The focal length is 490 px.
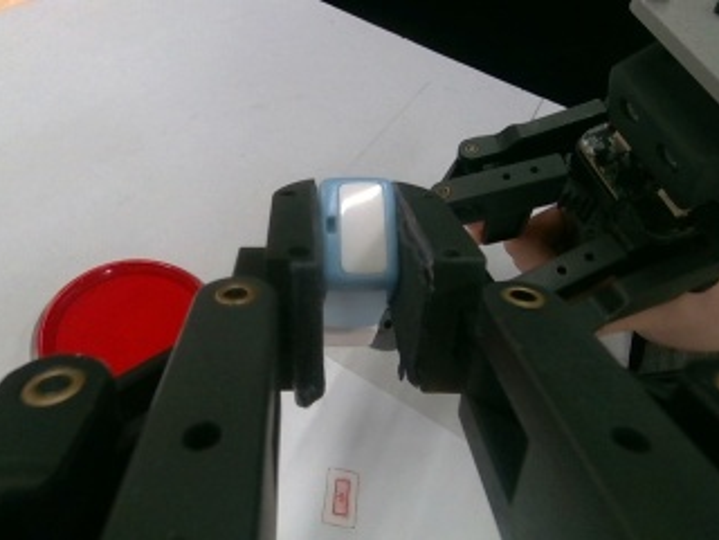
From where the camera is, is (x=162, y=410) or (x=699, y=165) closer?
(x=162, y=410)

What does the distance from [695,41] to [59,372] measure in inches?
6.09

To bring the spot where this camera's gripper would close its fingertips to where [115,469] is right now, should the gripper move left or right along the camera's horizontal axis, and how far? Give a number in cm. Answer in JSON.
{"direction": "left", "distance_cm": 2.8}

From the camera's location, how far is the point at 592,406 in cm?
6.0

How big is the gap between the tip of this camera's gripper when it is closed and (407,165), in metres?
0.25

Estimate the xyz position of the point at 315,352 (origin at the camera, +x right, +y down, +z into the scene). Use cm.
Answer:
(-0.8, 1.5, 9.0)

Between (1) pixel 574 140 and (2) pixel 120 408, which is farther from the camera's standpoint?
(1) pixel 574 140

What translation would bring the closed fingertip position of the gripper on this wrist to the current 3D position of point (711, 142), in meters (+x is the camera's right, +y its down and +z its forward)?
(0.095, -0.028, 0.026)

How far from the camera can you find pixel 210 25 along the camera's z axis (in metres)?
0.40

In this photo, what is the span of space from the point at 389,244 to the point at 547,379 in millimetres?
48

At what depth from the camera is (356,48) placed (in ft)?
1.44

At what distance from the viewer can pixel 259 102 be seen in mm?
353

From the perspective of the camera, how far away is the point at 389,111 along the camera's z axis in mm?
387

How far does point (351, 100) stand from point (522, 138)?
0.22 meters

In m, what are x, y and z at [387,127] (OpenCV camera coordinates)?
(0.020, -0.108, 0.371)

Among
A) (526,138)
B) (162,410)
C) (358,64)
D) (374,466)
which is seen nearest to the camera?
(162,410)

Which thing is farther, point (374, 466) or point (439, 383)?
point (374, 466)

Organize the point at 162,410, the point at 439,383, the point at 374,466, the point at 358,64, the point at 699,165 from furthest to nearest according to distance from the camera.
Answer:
the point at 358,64 > the point at 374,466 > the point at 699,165 > the point at 439,383 > the point at 162,410

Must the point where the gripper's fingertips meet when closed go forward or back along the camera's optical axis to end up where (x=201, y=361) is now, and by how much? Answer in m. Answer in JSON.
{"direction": "back", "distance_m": 0.045}

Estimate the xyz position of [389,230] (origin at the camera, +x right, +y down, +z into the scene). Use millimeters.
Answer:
(6, -8, 105)

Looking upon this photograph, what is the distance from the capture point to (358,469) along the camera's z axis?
20.8 centimetres

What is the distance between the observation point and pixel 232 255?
0.854ft

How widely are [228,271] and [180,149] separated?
10.0cm

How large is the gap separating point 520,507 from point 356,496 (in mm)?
148

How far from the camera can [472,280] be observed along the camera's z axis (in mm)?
87

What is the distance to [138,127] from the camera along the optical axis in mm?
303

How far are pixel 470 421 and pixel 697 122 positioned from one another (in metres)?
0.11
